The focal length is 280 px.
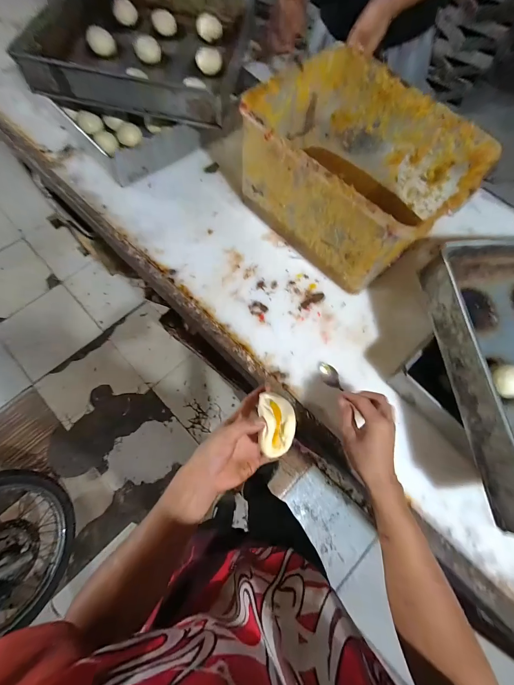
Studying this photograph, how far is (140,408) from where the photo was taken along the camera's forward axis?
1.31 meters

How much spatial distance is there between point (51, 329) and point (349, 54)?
160.3 cm

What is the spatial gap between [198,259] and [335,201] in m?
0.28

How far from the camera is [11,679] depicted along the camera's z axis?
0.22m

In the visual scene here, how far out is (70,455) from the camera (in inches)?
47.69

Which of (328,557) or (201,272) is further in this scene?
(328,557)

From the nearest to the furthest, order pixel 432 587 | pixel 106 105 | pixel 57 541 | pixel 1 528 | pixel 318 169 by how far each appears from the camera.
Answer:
pixel 432 587, pixel 318 169, pixel 106 105, pixel 1 528, pixel 57 541

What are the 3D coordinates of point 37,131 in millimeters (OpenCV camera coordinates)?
(-566, -543, 727)

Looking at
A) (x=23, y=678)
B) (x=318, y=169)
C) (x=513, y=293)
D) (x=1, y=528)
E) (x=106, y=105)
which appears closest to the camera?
(x=23, y=678)

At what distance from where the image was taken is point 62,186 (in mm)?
620

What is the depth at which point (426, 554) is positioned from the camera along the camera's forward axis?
1.073 ft

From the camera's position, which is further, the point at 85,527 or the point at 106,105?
the point at 85,527

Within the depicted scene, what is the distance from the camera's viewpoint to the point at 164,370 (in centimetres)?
134.9

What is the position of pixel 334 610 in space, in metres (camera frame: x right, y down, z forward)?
(0.086, 0.302, 0.310)

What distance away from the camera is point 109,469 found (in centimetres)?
121.9

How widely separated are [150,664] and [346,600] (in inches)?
48.95

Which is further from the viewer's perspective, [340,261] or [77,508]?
[77,508]

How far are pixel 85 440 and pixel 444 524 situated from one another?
53.15 inches

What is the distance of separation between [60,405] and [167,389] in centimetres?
46.4

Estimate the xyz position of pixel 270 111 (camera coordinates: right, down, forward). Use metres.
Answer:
(0.023, -0.421, 0.525)

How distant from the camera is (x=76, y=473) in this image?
118.8cm

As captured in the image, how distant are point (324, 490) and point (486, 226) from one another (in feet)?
3.65

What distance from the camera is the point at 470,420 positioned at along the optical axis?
0.40m
